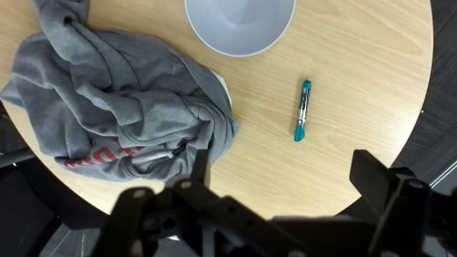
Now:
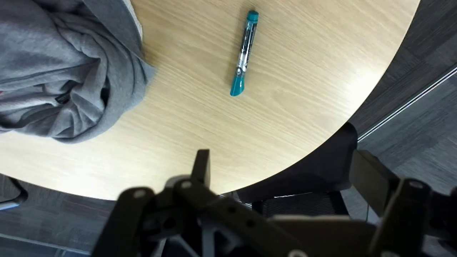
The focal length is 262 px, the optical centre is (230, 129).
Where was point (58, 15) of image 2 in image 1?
[183, 97]
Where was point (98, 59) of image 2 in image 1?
[208, 121]
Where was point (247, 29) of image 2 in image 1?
[304, 92]
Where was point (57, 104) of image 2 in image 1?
[172, 156]
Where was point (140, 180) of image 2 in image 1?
hidden
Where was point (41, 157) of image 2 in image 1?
hidden
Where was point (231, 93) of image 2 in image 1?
[295, 140]
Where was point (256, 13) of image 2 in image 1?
[309, 82]
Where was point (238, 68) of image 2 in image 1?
[299, 120]
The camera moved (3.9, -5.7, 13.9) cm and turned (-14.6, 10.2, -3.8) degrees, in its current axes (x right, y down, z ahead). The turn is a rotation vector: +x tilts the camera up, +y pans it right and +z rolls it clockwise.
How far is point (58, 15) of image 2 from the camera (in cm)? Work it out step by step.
Same point in image 1: (183, 97)
Lens distortion: small
Without the rotation = (183, 97) rotated by (14.6, -10.2, 3.8) degrees = (132, 16)
Parallax in x = 132 - 58 = 74 px
Pixels from centre = 132 - 230 = -98 px
Depth = (focal length * move right - pixels from centre * move ahead) / parallax = (262 * 3.9 - (-98) * 13.9) / 74 = (1021.8 - (-1362.2)) / 74 = 2384 / 74 = 32.2 cm
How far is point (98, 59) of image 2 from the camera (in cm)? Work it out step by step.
Same point in image 1: (208, 121)
Lens distortion: small
Without the rotation = (208, 121) rotated by (14.6, -10.2, 3.8) degrees = (161, 47)
Parallax in x = 161 - 98 = 63 px
Pixels from centre = 161 - 230 = -69 px
Depth = (focal length * move right - pixels from centre * move ahead) / parallax = (262 * 3.9 - (-69) * 13.9) / 63 = (1021.8 - (-959.1)) / 63 = 1980.9 / 63 = 31.4 cm
